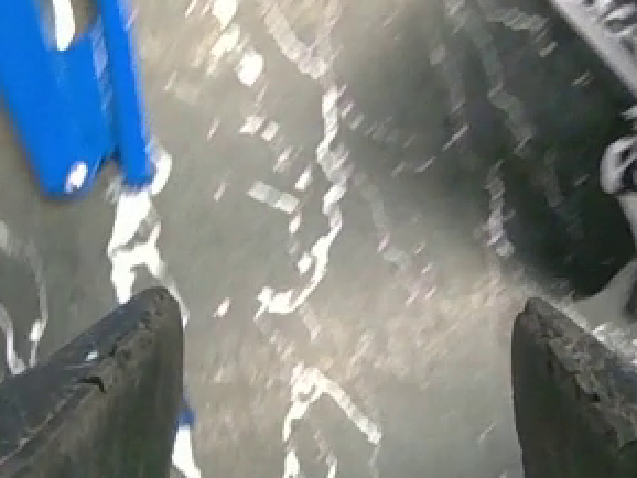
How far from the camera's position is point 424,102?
34.1 cm

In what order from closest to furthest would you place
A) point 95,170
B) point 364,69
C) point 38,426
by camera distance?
point 38,426, point 95,170, point 364,69

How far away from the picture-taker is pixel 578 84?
0.357 meters

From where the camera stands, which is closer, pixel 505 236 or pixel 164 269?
pixel 164 269

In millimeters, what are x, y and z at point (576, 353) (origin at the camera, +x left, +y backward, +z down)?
(-30, -112, 13)

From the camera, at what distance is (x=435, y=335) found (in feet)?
1.141

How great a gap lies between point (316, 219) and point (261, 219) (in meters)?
0.020

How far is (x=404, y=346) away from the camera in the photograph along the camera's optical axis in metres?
0.345

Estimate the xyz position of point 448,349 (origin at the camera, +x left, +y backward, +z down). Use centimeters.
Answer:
(-4.8, -34.9, 4.0)

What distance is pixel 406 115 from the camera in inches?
13.38

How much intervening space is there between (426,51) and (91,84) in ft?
0.398

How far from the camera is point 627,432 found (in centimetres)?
8.8

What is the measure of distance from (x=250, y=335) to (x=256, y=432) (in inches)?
1.33

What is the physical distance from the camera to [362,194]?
0.337 m

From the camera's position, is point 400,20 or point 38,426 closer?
point 38,426

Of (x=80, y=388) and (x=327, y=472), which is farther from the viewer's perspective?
(x=327, y=472)

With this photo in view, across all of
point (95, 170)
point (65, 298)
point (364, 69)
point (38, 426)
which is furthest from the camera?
point (364, 69)

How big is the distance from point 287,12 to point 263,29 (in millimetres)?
11

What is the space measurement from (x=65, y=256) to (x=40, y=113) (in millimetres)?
52

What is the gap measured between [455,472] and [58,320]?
0.152m

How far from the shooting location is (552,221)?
1.172 ft

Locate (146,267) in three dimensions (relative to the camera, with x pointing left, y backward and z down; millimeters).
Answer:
(57, -320, 9)

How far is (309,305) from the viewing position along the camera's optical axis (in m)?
0.335
